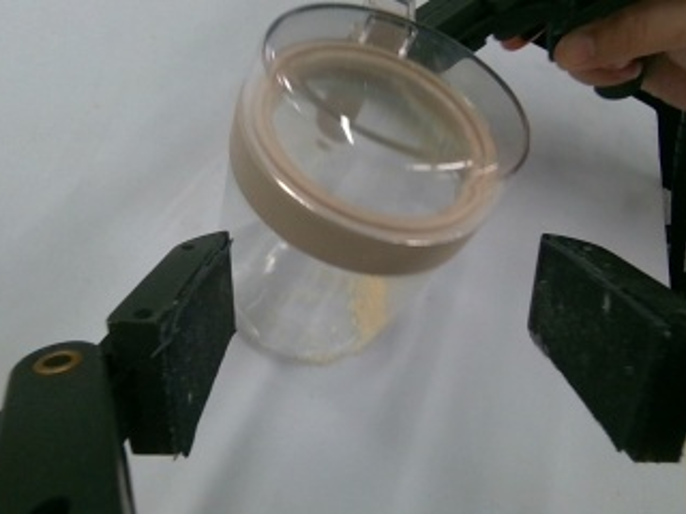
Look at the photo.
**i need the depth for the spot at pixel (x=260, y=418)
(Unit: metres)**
The spot at pixel (x=260, y=418) sits about 0.172 m away.

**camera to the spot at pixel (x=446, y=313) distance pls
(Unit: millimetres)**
222 mm, roughly.

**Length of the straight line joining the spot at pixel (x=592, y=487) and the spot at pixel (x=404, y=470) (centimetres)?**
Somewhere around 8.7 cm.

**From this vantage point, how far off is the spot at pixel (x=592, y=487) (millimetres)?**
The spot at pixel (x=592, y=487) sits about 198 mm away.

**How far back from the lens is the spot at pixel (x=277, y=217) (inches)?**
Looks like 4.6 in.

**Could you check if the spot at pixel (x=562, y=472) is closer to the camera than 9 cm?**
no

